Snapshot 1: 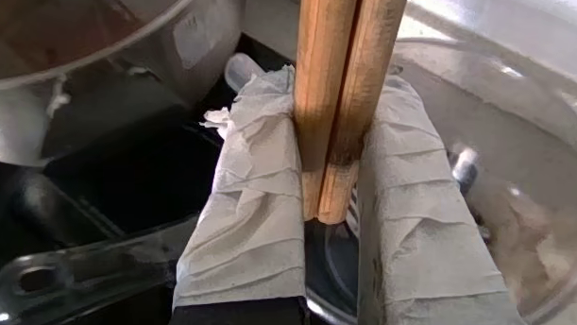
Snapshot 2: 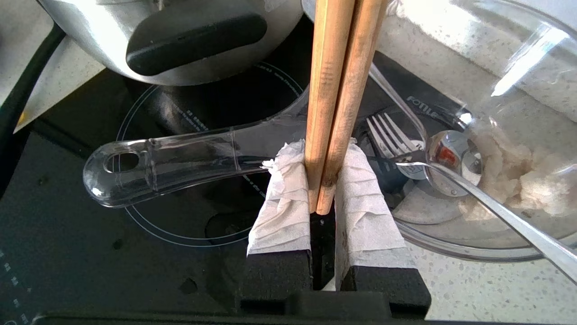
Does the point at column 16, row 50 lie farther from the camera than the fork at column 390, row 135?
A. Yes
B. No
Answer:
A
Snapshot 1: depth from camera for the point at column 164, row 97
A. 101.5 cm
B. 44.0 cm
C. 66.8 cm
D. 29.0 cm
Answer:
D
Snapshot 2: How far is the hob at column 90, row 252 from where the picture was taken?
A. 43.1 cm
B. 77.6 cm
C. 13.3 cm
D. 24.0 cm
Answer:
D
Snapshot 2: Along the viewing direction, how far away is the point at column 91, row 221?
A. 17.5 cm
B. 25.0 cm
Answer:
B
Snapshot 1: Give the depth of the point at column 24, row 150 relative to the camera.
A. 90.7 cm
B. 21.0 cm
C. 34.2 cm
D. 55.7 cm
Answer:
C
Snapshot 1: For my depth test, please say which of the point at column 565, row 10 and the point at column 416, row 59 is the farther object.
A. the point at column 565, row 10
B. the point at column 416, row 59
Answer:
B
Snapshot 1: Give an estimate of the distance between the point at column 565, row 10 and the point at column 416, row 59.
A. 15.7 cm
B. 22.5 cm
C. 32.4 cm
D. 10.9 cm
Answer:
D
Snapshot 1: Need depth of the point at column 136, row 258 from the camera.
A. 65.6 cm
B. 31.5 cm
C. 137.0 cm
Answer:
B
